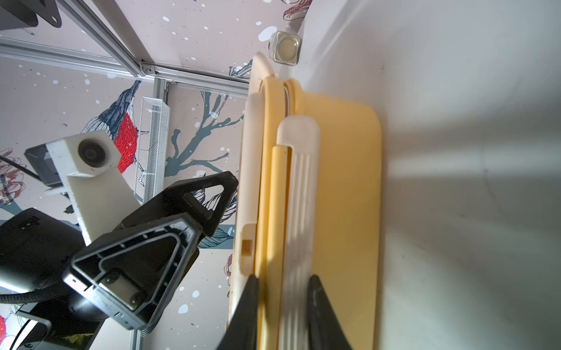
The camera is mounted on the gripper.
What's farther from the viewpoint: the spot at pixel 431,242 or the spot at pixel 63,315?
The spot at pixel 63,315.

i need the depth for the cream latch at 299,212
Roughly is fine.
Approximately 81 millimeters.

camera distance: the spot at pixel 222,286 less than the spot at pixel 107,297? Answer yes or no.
No.

